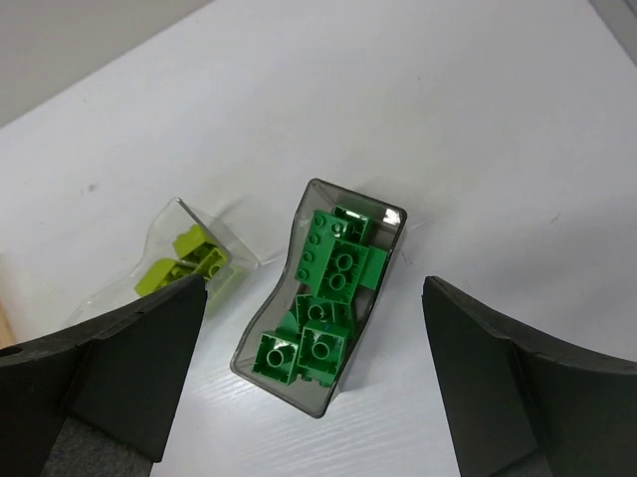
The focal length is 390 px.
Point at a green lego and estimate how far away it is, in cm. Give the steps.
Position in the image: (275, 362)
Edges: (271, 378), (285, 334)
Apparent size = sqrt((285 - 271)^2 + (378 - 334)^2) = 46 px
Physical size ≈ 3.3 cm
Depth = focal length * physical size / apparent size = 390 * 3.3 / 46 = 28.0 cm
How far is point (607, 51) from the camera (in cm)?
32.2
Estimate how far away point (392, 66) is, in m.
0.371
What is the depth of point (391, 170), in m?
0.352
